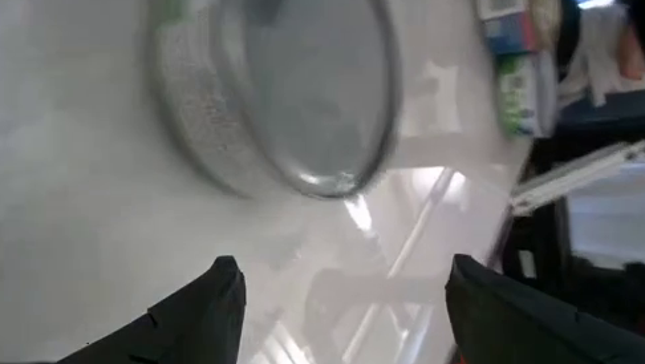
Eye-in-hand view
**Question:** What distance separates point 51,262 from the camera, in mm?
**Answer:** 94 millimetres

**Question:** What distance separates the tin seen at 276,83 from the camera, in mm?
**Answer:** 108 millimetres

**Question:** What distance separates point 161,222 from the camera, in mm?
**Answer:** 117 millimetres

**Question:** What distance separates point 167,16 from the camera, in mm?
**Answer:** 120 millimetres

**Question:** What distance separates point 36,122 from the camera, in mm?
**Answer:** 93 millimetres

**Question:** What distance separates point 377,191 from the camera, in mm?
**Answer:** 212 millimetres

